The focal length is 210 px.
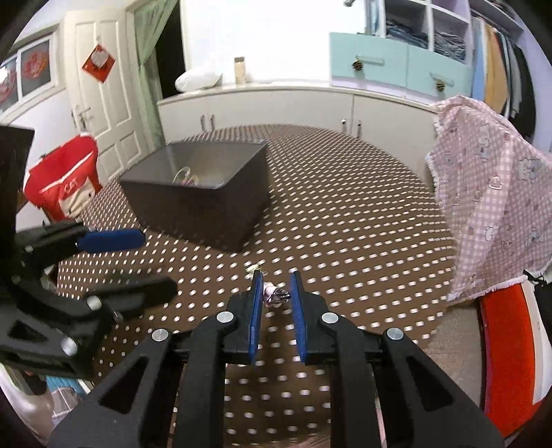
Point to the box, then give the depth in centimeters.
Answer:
(207, 193), 14.5 centimeters

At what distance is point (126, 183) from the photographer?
171 mm

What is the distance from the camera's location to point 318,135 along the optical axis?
407 mm

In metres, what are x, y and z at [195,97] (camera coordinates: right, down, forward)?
(-0.440, -0.701, 0.957)

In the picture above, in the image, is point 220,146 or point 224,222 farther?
point 220,146

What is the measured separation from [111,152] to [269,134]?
6.028 ft

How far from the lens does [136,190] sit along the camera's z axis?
171mm

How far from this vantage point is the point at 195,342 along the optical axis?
0.062m

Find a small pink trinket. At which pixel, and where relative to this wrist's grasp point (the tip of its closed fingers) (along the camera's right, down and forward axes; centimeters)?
(273, 294), offset (-0.2, 0.4, -1.0)

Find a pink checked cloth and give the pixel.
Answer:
(490, 207)

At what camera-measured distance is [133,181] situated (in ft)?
0.540

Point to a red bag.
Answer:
(66, 186)

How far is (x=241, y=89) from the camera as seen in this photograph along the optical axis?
0.877m

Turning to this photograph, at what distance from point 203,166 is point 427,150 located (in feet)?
3.222

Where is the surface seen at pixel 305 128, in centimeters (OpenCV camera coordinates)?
(6.9, -22.0, 44.8)

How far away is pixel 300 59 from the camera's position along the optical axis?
1.040 meters

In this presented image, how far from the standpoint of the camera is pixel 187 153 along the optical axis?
23.7 centimetres

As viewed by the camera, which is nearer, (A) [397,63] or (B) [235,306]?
(B) [235,306]

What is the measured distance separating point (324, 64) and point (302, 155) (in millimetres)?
1152

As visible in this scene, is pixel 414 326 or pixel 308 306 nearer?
pixel 308 306

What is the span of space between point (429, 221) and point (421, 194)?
5.9cm
